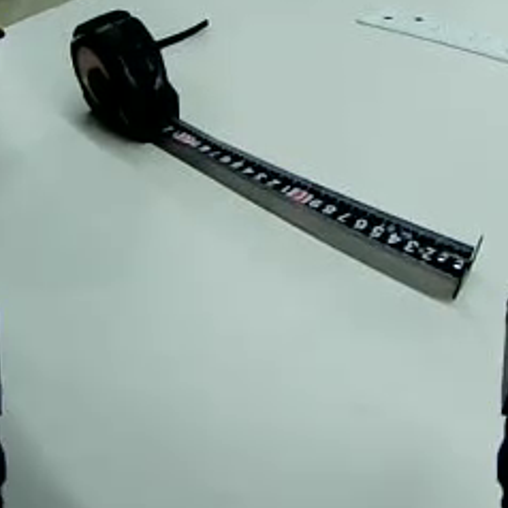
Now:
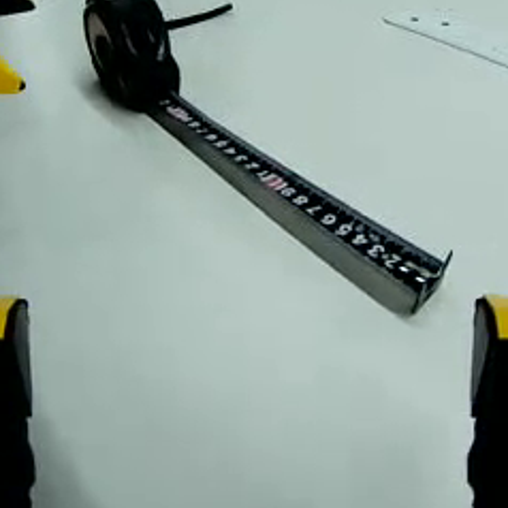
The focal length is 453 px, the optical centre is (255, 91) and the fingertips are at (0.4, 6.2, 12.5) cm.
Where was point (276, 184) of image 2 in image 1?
[302, 197]
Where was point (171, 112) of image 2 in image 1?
[178, 138]
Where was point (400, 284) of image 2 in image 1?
[439, 273]
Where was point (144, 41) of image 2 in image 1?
[142, 70]
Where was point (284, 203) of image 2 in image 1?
[313, 214]
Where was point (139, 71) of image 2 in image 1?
[137, 100]
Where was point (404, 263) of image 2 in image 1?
[440, 254]
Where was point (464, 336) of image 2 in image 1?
[497, 329]
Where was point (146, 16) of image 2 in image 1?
[140, 44]
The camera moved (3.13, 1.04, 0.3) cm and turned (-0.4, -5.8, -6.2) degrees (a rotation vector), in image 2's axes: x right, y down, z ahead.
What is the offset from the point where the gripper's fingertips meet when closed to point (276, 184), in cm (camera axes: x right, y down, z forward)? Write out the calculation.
Match in image 1: (302, 197)
Lens distortion: small
With the camera's turn undone = (302, 197) rotated by (0.4, 5.8, 6.2) degrees = (337, 202)
Shift in x = 337 - 276 = 61 px
Pixels from centre = 337 - 255 = 82 px
Depth = (focal length · move right - pixels from centre · move ahead) / shift = (453 · 3.13 - 82 · 0.3) / 61 = (1417.89 - 24.6) / 61 = 1393.29 / 61 = 22.8 cm
Right of the camera = (x - centre x) · depth / focal length = (276 - 255) · 22.8 / 453 = 1.1 cm
Down from the camera = (y - centre y) · depth / focal length = (184 - 91) · 22.8 / 453 = 4.7 cm
From the fingertips = (right, down, depth) - fingertips = (1.1, 4.7, 22.8) - (0.4, 6.2, 12.5) = (0.7, -1.5, 10.3) cm
Would the fingertips close on that exact spot? no
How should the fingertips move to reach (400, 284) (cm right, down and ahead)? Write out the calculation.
Match in image 1: (439, 273)
Lens distortion: too large to triangulate
Depth by eye ≈ 17.0 cm
Right of the camera ≈ 6.0 cm
Down from the camera ≈ 8.1 cm
From the fingertips = (right, down, depth) - fingertips = (6.0, 8.1, 17.0) - (0.4, 6.2, 12.5) = (5.6, 1.9, 4.5) cm
Would the fingertips close on that exact spot? no
